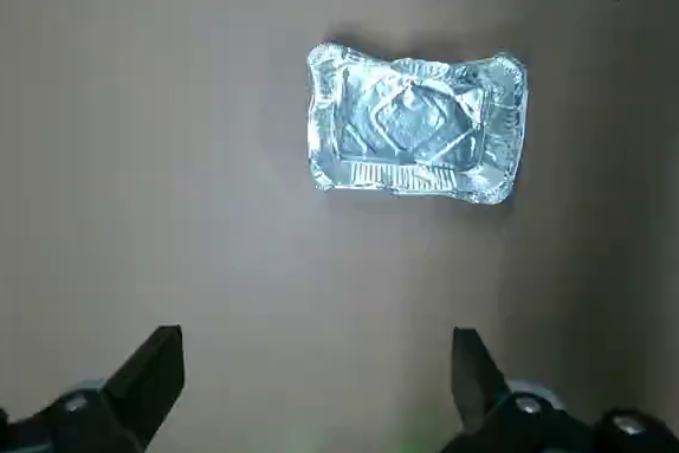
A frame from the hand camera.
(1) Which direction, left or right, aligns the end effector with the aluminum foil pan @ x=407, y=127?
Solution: Right
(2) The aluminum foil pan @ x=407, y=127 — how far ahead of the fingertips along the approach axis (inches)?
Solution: 15.0 inches
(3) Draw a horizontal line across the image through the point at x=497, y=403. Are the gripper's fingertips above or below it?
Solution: Above
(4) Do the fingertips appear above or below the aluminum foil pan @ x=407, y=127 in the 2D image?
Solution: Below
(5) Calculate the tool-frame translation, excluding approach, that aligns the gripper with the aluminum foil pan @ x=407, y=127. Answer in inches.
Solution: 2.9 inches to the right, 2.8 inches up
